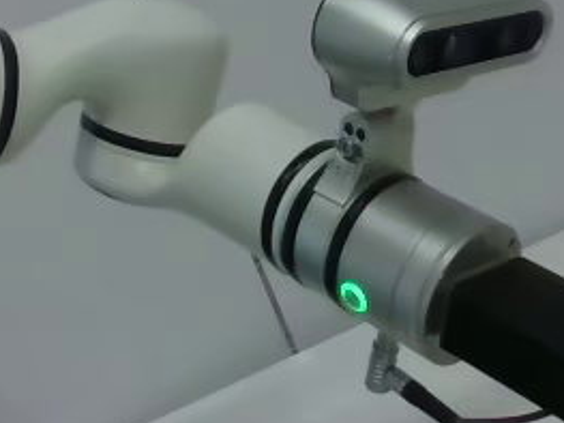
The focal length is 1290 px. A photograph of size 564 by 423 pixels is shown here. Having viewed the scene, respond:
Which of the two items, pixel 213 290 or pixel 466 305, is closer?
pixel 466 305

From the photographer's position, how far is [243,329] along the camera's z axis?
35.60 inches

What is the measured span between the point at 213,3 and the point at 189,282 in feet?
0.625

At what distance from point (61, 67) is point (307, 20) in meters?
0.339

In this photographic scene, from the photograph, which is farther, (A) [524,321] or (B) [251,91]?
(B) [251,91]

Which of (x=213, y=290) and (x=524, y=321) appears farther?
(x=213, y=290)

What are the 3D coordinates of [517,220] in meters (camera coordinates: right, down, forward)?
(0.169, 0.006, 0.933)

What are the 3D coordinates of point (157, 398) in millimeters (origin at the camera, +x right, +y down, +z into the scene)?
(-85, 128, 896)

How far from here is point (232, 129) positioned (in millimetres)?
569

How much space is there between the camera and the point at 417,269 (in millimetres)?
495

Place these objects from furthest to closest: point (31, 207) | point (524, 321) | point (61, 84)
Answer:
point (31, 207), point (61, 84), point (524, 321)

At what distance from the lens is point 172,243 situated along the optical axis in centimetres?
88.2

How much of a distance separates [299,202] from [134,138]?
0.098 metres

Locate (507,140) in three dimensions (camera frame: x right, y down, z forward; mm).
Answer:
(160, -50, 920)

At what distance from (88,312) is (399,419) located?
251 millimetres

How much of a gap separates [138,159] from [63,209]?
0.281 m

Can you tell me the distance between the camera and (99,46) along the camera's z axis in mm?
567

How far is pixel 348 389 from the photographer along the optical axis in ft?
2.633

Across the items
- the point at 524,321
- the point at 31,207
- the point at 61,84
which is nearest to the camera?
the point at 524,321

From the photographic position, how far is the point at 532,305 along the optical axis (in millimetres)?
474

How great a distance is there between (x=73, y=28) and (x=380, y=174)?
0.503 ft

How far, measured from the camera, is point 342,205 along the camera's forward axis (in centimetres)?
52.1

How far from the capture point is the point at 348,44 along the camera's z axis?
19.41 inches
